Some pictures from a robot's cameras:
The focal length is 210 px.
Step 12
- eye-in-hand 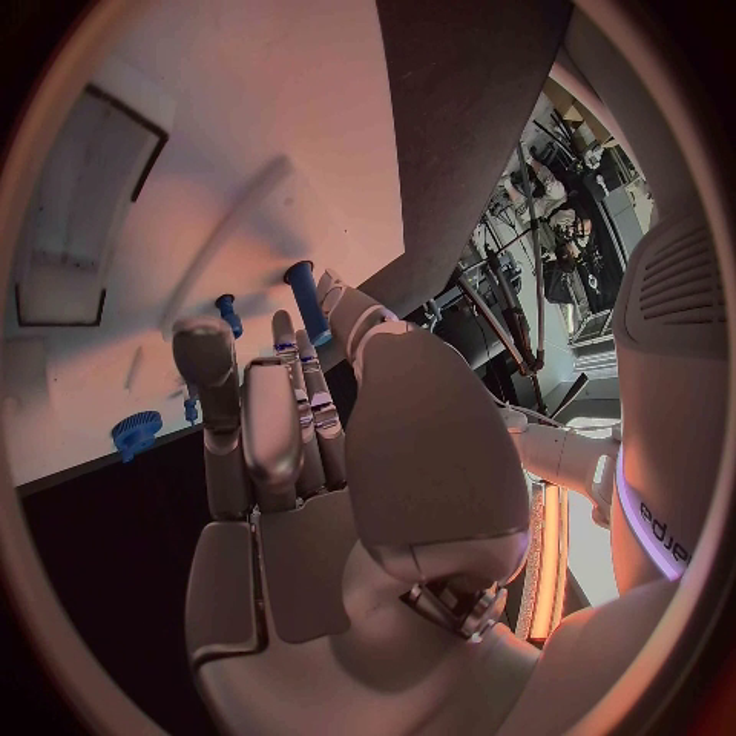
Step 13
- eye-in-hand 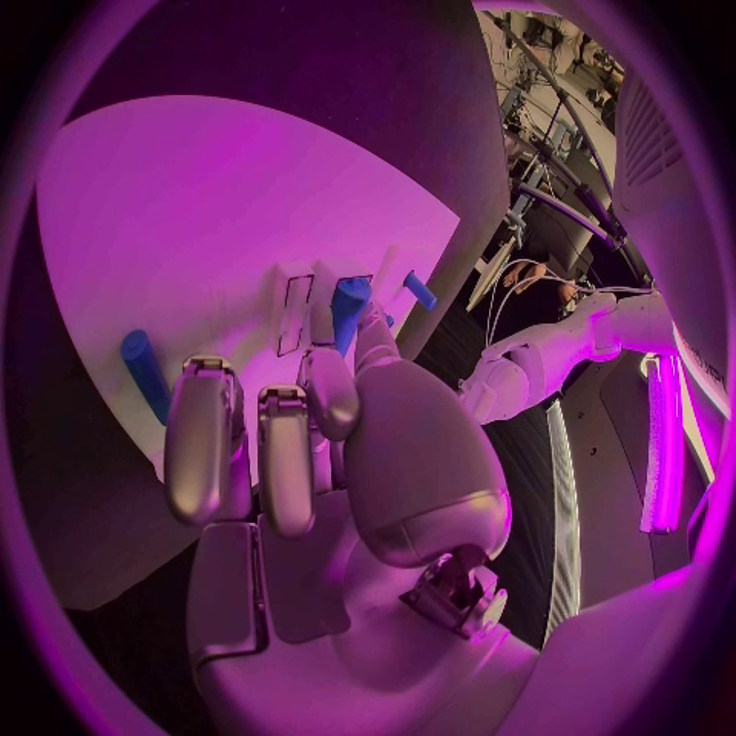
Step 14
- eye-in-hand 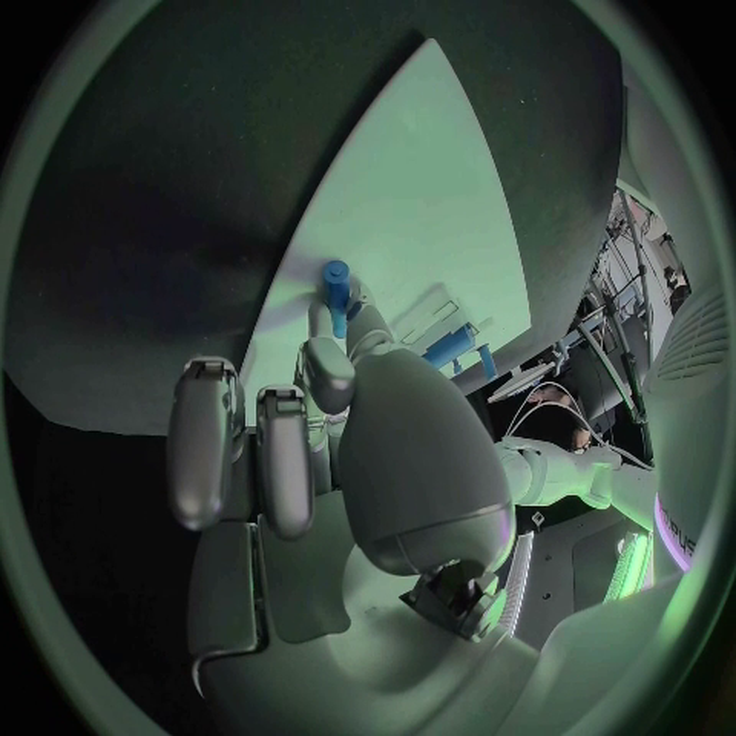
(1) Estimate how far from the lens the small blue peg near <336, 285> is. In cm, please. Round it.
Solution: From where the picture was taken, the small blue peg near <336, 285> is about 11 centimetres away.
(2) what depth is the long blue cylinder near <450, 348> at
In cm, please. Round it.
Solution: The range from the camera to the long blue cylinder near <450, 348> is 19 centimetres.
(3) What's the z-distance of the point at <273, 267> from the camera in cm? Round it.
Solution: Measured from the camera, the point at <273, 267> is 11 centimetres away.
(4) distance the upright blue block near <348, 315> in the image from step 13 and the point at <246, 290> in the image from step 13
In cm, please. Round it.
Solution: The estimated distance from the point at <246, 290> in the image from step 13 to the upright blue block near <348, 315> in the image from step 13 is 7 centimetres.
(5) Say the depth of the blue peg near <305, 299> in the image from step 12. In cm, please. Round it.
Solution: Looking through the camera, the blue peg near <305, 299> in the image from step 12 is about 12 centimetres away.
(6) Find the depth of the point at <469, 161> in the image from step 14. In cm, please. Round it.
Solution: The image puts the point at <469, 161> in the image from step 14 at a depth of 8 centimetres.
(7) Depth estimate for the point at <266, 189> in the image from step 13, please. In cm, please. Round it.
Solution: The distance from the camera to the point at <266, 189> in the image from step 13 comes out to 8 centimetres.
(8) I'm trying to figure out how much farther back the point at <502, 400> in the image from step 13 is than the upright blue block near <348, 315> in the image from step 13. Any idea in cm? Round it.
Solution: Compared with the upright blue block near <348, 315> in the image from step 13, the point at <502, 400> in the image from step 13 is farther from the lens by 15 centimetres.
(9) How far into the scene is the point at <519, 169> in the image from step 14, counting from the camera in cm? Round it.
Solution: From the lens, the point at <519, 169> in the image from step 14 is about 8 centimetres away.
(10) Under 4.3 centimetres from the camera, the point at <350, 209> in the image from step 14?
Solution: No
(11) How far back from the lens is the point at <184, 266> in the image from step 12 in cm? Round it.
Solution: From the lens, the point at <184, 266> in the image from step 12 is about 7 centimetres away.
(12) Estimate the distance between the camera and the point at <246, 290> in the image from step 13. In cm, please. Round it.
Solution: As far as I can tell, the point at <246, 290> in the image from step 13 is 10 centimetres from the camera.
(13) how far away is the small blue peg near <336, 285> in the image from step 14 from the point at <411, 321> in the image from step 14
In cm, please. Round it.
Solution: Taking depth into account, the point at <411, 321> in the image from step 14 and the small blue peg near <336, 285> in the image from step 14 are 9 centimetres apart.
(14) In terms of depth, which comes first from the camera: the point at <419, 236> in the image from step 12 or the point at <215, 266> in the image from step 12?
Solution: Depth-wise, of the point at <419, 236> in the image from step 12 and the point at <215, 266> in the image from step 12, the nearer is the point at <215, 266> in the image from step 12.
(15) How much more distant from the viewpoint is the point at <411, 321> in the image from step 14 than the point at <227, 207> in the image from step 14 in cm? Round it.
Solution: The depth of the point at <411, 321> in the image from step 14 exceeds that of the point at <227, 207> in the image from step 14 by 10 centimetres.
